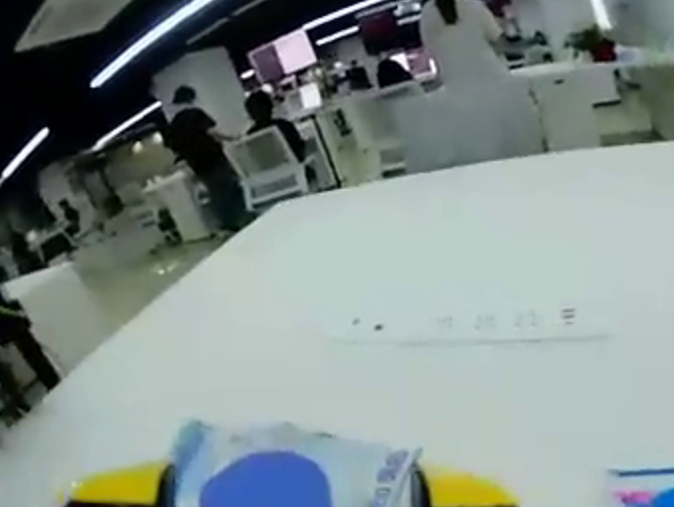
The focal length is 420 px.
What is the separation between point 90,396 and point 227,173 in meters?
3.158

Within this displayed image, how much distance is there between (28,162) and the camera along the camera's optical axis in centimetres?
461.0

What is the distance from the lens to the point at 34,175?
4.592 metres

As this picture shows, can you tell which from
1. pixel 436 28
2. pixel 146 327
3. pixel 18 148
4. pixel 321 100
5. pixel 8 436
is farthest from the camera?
pixel 18 148

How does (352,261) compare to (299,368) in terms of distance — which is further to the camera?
(352,261)

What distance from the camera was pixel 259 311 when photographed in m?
0.577

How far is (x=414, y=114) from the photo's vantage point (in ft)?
4.016

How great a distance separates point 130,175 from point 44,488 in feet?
18.253

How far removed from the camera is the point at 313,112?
133.93 inches

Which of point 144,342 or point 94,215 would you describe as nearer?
point 144,342

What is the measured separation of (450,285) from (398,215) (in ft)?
0.959

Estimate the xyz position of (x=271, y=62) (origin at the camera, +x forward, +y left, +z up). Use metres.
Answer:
(3.341, 0.528, 1.675)

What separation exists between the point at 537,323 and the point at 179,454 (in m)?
0.345

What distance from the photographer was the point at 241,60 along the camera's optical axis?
5289 millimetres

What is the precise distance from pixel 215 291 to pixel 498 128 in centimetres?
90.7

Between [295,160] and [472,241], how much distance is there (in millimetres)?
2365

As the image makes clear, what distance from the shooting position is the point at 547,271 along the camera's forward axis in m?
0.429

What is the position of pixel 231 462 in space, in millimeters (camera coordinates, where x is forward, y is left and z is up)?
(303, 83, -171)

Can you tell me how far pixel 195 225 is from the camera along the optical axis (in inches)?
165.99

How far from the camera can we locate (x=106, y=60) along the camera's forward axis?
165.11 inches

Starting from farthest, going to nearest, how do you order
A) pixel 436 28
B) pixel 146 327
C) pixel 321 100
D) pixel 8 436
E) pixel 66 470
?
pixel 321 100, pixel 436 28, pixel 146 327, pixel 8 436, pixel 66 470

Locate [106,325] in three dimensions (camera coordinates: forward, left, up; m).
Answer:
(1.908, 1.192, -0.360)

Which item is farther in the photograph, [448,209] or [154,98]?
[154,98]
